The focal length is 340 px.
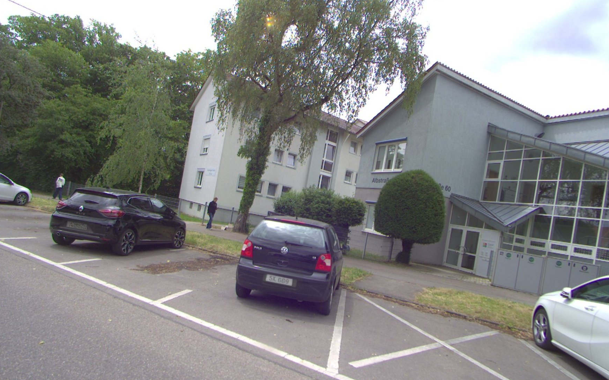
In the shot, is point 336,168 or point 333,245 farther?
point 336,168

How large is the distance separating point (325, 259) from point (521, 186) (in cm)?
1601

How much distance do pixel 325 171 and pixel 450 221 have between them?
524 inches

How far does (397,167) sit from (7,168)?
3472cm

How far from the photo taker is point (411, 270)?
498 inches

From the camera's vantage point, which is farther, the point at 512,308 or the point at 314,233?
the point at 512,308

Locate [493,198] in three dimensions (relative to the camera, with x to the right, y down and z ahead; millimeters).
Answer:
(10745, 504, 19712)

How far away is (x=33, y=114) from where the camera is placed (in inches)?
861

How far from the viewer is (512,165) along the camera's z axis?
66.2ft

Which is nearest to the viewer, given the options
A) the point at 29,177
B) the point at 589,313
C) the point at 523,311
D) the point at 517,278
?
the point at 589,313

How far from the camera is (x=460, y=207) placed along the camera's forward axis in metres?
17.6

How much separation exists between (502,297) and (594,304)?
5459 mm

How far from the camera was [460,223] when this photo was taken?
1829cm

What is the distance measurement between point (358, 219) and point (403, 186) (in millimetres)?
2289

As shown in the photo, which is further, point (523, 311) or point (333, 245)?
point (523, 311)

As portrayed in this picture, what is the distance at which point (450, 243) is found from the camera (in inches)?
699

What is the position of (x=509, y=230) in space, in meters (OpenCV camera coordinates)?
(9.00, 1.71, 15.20)

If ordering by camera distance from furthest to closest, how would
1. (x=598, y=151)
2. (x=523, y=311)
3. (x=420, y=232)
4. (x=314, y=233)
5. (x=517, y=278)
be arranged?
(x=598, y=151) > (x=420, y=232) > (x=517, y=278) > (x=523, y=311) > (x=314, y=233)

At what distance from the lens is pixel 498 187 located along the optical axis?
63.2 ft

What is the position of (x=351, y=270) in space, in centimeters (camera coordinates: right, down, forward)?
(136, 227, 992)

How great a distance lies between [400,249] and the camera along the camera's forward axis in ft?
56.1

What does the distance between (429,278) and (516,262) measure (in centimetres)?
306

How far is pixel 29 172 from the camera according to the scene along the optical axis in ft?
92.4
